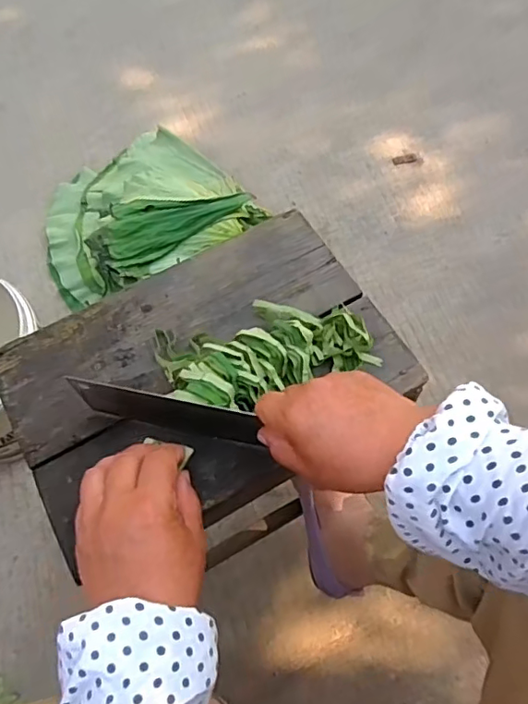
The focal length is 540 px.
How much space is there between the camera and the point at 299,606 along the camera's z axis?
2.902 feet

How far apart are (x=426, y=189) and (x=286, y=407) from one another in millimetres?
1046

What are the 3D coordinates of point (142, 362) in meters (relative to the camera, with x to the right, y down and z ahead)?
(-0.119, 0.010, 0.532)

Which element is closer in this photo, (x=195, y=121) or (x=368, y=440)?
(x=368, y=440)

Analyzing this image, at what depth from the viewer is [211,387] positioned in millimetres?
473

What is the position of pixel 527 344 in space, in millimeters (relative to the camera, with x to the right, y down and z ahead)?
(530, -16, 1092)

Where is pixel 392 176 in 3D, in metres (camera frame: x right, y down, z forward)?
(0.304, -0.415, 1.282)

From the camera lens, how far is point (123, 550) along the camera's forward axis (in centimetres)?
34.8

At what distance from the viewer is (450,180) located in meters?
1.272

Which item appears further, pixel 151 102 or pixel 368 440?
pixel 151 102

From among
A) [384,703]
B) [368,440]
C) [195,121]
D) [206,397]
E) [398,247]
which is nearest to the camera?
[368,440]

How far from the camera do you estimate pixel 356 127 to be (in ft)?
4.501

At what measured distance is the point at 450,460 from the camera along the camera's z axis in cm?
31.6

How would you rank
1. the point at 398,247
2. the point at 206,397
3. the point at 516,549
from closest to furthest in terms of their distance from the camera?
the point at 516,549
the point at 206,397
the point at 398,247

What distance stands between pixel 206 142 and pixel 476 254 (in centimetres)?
69.3

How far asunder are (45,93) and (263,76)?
56.9 cm

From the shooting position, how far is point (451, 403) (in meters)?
0.328

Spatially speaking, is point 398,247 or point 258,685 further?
point 398,247

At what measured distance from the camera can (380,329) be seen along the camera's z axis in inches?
21.50

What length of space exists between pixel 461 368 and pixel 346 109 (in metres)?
0.779

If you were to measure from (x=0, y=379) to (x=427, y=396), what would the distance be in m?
0.768

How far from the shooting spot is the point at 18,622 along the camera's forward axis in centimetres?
89.3

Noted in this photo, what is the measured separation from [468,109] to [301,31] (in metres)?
0.518
